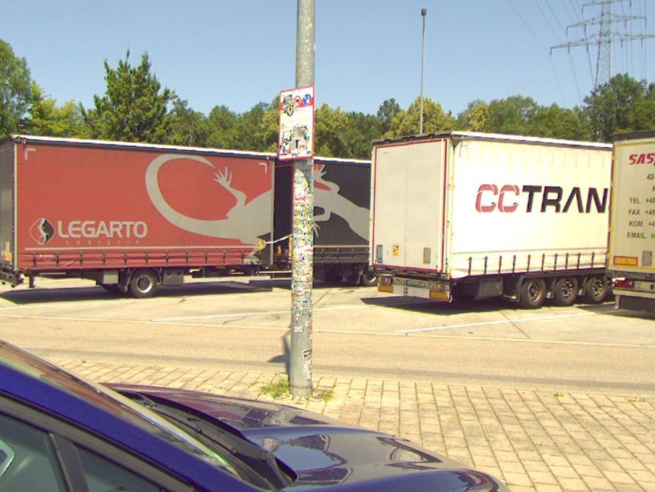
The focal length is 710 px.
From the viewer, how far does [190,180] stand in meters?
19.4

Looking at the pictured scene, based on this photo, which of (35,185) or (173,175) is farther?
(173,175)

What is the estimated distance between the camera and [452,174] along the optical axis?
1661 centimetres

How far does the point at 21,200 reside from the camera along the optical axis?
16375 millimetres

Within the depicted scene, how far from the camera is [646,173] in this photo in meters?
17.0

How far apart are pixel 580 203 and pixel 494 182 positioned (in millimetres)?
3406

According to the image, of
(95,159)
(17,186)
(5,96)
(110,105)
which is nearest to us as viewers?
(17,186)

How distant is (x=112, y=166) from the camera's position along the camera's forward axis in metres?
17.9

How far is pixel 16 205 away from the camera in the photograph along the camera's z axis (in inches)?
642

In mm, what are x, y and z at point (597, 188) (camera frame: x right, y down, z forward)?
(6959, -1437, 20091)

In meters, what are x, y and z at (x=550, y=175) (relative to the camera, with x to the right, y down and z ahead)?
(5.40, -1.67, 18.79)

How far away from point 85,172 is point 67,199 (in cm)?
84

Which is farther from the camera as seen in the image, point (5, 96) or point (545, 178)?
point (5, 96)

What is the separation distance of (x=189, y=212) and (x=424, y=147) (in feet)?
21.9

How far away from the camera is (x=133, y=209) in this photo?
18.3 metres

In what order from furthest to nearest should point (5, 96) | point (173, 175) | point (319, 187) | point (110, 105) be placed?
point (110, 105)
point (5, 96)
point (319, 187)
point (173, 175)

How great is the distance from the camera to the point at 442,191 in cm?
1652

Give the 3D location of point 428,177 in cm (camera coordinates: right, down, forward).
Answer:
(222, -150, 1678)

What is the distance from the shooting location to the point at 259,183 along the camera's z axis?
20.9 m

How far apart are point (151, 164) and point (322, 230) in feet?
20.6

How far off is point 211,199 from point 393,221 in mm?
5384

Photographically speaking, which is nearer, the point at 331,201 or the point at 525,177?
the point at 525,177

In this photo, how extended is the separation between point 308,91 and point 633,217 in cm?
1272
